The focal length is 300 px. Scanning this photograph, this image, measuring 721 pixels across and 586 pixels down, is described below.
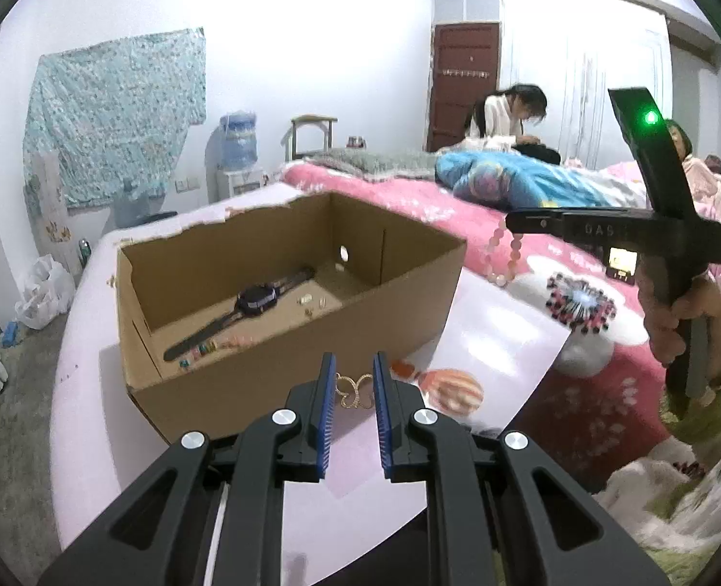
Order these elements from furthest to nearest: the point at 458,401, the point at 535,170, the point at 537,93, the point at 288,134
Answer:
the point at 288,134 > the point at 537,93 > the point at 535,170 > the point at 458,401

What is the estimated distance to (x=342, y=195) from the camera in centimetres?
39.3

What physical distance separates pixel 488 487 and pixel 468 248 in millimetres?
445

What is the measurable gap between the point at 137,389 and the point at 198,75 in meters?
2.139

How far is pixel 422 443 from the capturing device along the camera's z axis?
0.237 ft

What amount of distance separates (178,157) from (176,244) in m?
1.830

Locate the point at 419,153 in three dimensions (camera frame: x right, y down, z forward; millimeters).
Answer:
(237, -553, 1070)

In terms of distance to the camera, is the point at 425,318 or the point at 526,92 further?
the point at 526,92

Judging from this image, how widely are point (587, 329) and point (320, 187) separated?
0.687 meters

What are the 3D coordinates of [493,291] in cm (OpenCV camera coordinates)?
(18.6, -0.1, 38.5)

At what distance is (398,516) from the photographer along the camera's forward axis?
168 mm

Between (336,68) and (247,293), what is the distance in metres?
2.446

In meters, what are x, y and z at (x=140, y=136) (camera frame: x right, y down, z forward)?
(-1.394, -0.992, 1.298)

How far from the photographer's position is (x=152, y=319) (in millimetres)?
293

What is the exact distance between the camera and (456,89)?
242.0cm

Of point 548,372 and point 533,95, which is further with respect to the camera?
point 533,95

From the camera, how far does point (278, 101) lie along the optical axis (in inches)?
71.55

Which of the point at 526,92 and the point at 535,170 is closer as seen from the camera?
the point at 535,170

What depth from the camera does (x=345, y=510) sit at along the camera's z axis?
17.0cm

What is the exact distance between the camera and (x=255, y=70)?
157.0 centimetres

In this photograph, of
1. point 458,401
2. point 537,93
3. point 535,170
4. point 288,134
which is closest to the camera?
point 458,401

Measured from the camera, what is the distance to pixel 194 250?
11.93 inches
